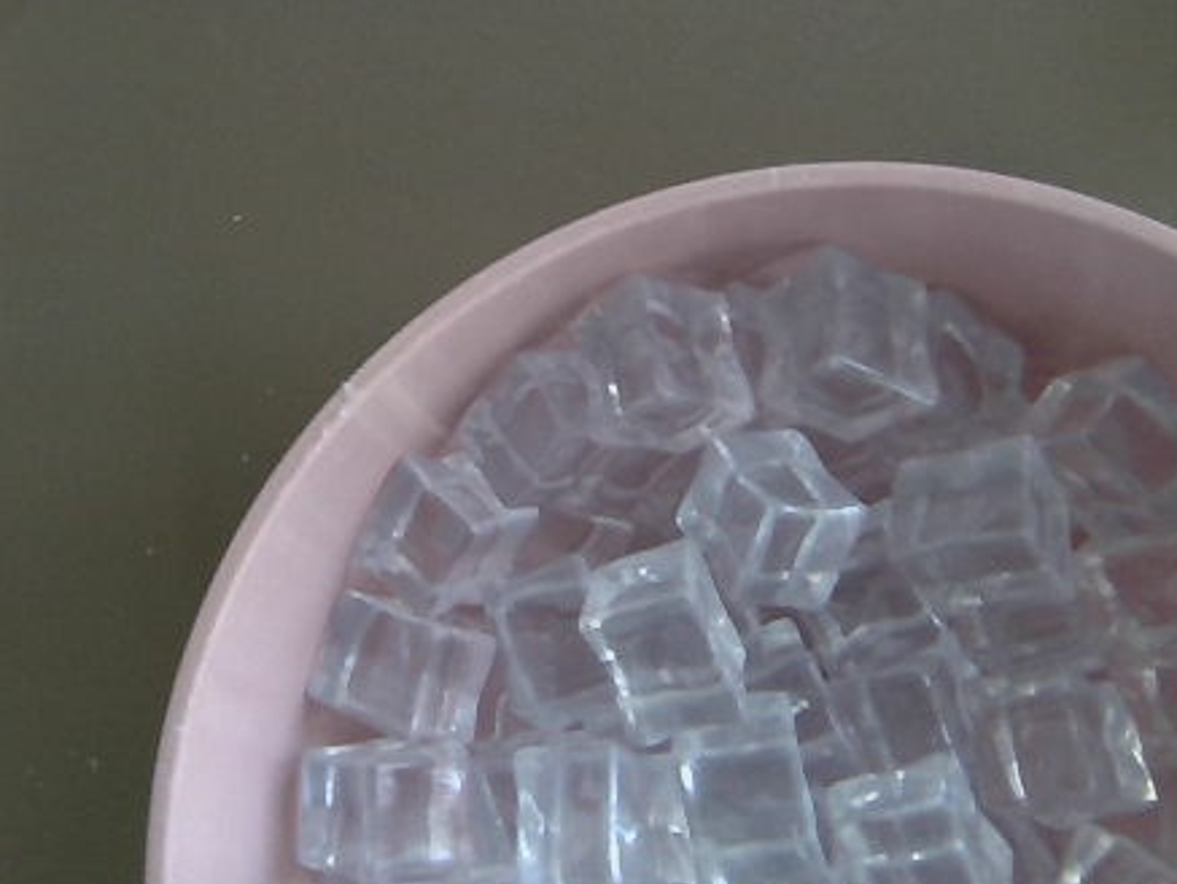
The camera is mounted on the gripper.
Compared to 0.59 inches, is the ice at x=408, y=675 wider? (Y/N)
Y
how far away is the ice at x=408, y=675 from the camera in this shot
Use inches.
8.7
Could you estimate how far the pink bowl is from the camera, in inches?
7.3
